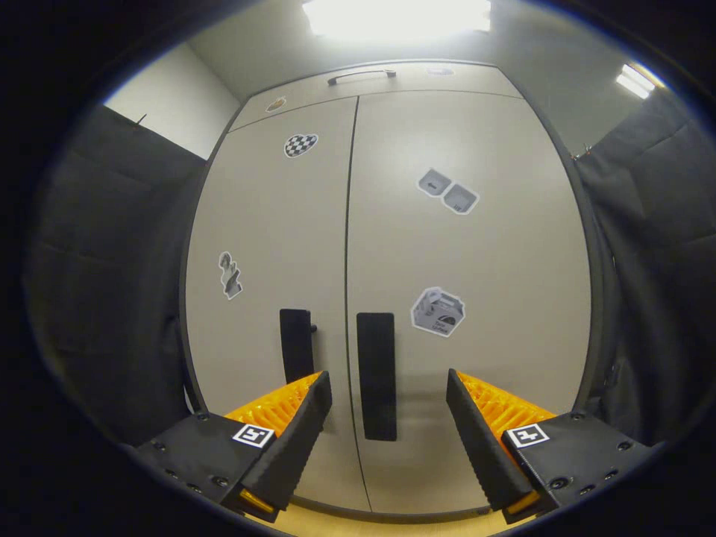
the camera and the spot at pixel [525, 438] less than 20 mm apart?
no

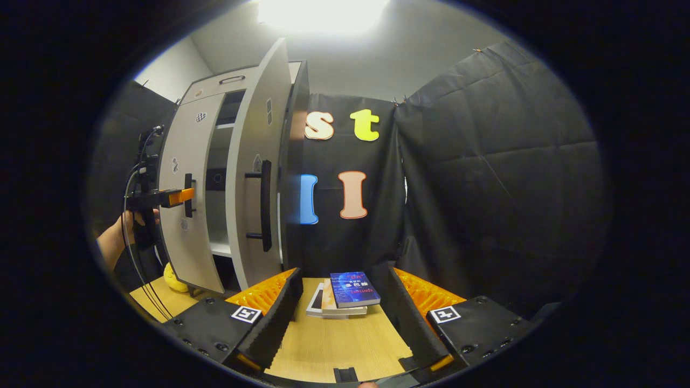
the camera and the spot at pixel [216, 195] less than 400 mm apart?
no

